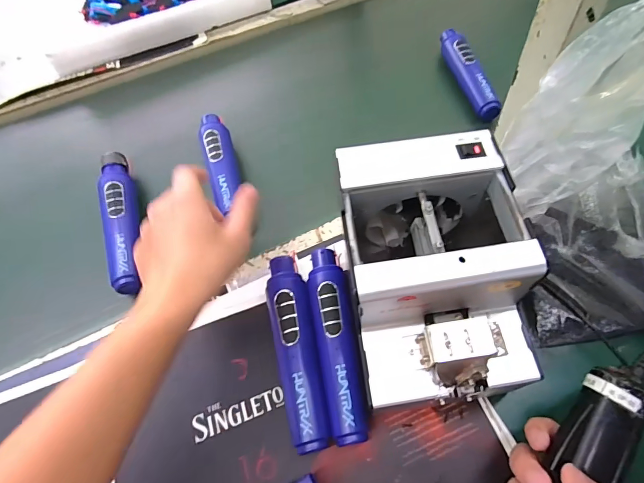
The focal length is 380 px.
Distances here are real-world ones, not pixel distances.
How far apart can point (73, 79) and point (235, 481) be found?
2.013ft

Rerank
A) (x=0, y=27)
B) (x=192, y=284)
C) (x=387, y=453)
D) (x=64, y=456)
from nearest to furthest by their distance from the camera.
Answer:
(x=64, y=456) → (x=192, y=284) → (x=387, y=453) → (x=0, y=27)

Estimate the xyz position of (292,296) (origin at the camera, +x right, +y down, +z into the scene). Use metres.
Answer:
(-0.025, 0.051, 0.354)

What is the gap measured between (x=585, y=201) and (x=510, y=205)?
0.334ft

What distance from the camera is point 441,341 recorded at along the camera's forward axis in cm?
25.6

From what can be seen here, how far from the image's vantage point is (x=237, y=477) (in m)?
0.326

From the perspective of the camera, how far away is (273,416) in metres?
0.346

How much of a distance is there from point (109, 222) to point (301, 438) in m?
0.313

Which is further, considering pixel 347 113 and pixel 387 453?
pixel 347 113

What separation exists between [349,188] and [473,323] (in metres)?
0.131

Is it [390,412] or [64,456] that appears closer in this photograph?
[64,456]

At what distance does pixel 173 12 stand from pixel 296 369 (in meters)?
0.582

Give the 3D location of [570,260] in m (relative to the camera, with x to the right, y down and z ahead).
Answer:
(0.230, 0.017, 0.328)

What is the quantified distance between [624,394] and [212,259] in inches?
11.77

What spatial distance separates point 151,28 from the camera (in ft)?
1.993

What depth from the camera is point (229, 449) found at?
336 millimetres

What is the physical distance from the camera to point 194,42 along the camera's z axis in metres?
0.640

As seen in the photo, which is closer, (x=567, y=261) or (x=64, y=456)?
(x=64, y=456)

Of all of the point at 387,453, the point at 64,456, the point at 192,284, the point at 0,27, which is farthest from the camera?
the point at 0,27

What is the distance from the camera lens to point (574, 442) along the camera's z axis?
0.235 metres

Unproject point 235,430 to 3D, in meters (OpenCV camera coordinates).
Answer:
(-0.073, 0.165, 0.343)

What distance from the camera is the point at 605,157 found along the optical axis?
0.283 metres

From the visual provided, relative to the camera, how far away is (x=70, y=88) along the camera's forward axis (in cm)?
61.9
